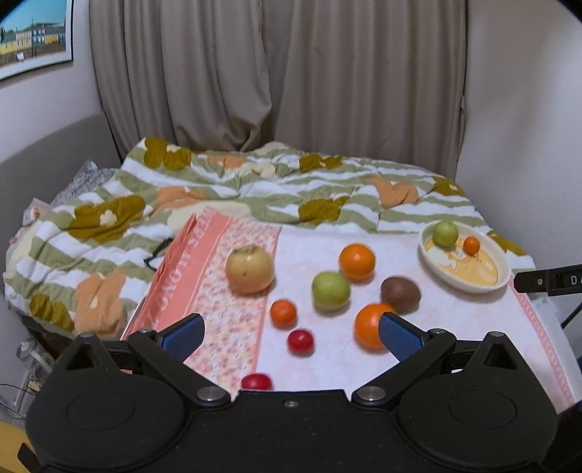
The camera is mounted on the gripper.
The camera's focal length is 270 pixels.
Compute the position of the small mandarin relative to the camera in meters. Axis convention: x right, y up, z backward. [0.352, 0.018, -0.449]
so where's the brown kiwi relative to the camera? x, y, z please, in meters, axes x right, y up, z backward. [0.150, -0.056, -0.352]
